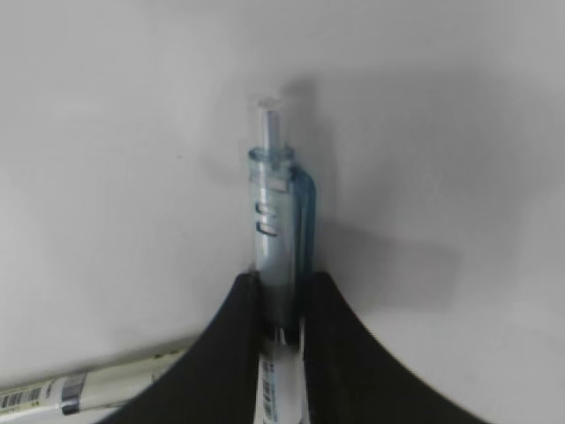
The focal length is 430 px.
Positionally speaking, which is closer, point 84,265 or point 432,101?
point 432,101

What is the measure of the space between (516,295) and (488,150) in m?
0.042

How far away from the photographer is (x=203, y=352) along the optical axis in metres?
0.080

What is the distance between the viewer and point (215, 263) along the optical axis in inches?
4.67

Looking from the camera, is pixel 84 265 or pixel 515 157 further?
pixel 84 265

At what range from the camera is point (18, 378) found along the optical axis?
14.2 centimetres

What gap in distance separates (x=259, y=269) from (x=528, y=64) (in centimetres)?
7.7

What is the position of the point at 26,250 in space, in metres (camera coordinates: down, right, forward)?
(0.015, -0.072, 0.122)

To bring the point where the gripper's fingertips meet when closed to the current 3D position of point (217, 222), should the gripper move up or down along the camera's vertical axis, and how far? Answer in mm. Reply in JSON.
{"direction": "up", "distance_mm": 19}

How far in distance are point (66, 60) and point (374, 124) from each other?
0.072 m

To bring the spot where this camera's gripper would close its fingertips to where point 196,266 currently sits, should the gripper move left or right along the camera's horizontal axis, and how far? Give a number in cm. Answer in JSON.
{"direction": "left", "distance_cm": 2.3}

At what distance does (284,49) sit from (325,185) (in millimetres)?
34

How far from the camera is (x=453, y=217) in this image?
0.354ft

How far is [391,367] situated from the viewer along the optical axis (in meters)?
0.075

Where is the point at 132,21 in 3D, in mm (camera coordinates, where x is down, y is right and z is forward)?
(-38, -33, 95)

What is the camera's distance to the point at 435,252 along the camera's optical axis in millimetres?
112

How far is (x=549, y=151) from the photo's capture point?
9.9 cm

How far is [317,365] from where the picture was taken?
0.093 metres

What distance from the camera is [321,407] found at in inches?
3.52

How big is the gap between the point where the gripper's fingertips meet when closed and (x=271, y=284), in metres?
0.011

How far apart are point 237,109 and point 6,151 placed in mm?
60

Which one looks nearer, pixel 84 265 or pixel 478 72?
pixel 478 72

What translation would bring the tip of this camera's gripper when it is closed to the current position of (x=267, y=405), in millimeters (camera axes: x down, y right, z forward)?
(36, -4, 7)

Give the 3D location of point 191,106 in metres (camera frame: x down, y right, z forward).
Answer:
(-0.021, -0.022, 0.101)

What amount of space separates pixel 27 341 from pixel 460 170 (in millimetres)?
135
